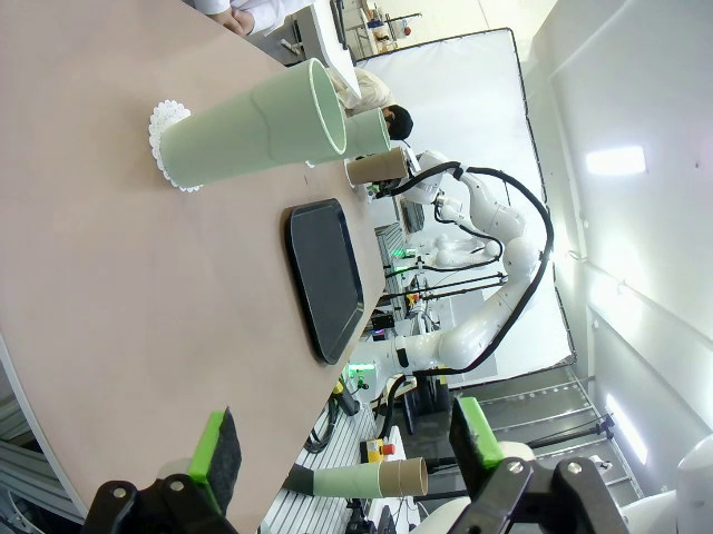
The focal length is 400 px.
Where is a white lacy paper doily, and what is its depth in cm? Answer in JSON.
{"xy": [169, 111], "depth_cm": 35.3}
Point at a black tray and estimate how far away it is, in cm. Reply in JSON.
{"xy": [318, 241], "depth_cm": 75.2}
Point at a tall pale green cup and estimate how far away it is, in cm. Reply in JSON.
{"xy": [285, 121], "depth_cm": 28.8}
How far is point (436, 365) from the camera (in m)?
1.109
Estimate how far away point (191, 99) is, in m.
0.399
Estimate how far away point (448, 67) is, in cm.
322.7
